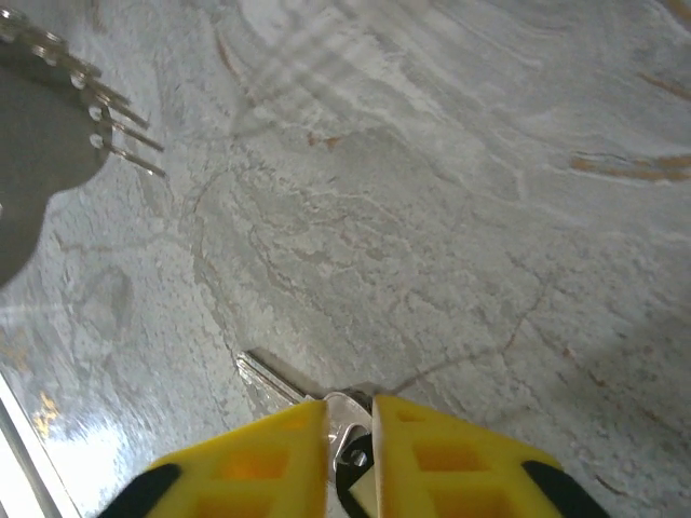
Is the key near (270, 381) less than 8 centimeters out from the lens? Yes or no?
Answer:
No.
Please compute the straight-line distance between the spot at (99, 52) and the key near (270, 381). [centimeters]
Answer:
17.6 centimeters.
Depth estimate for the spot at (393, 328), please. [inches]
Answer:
4.4 inches.
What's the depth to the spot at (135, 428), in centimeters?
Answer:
15.3 centimeters.
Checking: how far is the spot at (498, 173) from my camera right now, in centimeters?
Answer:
10.2 centimeters.
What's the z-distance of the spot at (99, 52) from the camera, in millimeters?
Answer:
195 millimeters.
